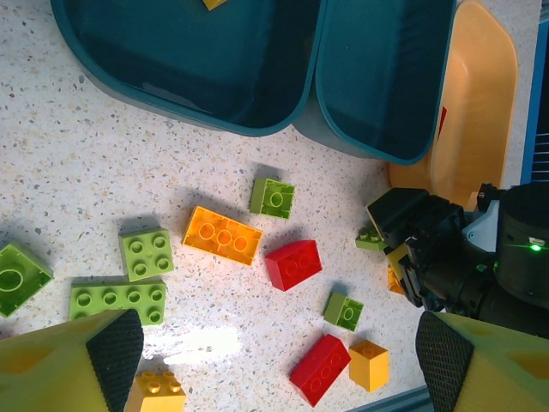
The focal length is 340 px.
the red lego seen at (x=321, y=366) L/R of the gripper - right
the square green brick seen at (x=271, y=195) forward separation from the gripper tips along the gripper's axis - 19.5 centimetres
wrist cam up-down from the gripper's centerline to the red lego seen at (x=321, y=366) - down by 22.2 centimetres
the red lego seen at (x=321, y=366) offset from fingertips along pointing direction - 15.6 centimetres
lateral move to align with the square green brick seen at (x=271, y=195) - left by 0.7 centimetres
